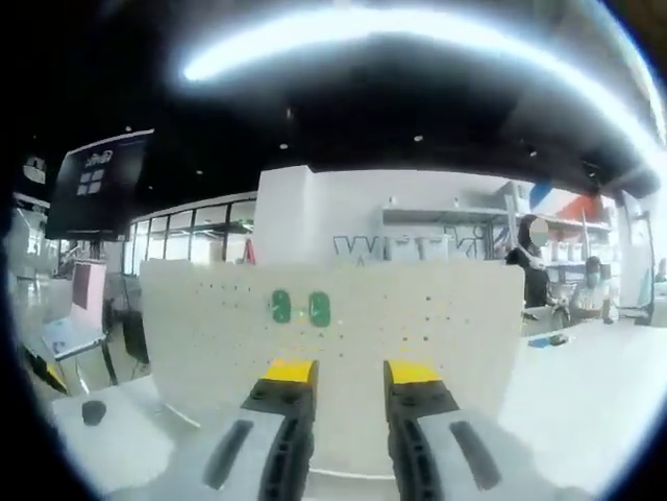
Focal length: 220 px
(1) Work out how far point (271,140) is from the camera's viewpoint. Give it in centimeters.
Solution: Around 232.3cm.
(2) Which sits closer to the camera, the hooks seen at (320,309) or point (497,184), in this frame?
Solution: The hooks seen at (320,309).
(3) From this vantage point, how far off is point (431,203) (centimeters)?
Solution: Around 269.0cm.
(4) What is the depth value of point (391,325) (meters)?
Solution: Around 0.246m.
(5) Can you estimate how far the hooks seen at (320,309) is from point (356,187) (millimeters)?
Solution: Around 2812mm.
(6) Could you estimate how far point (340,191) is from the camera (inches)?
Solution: Around 114.8in.
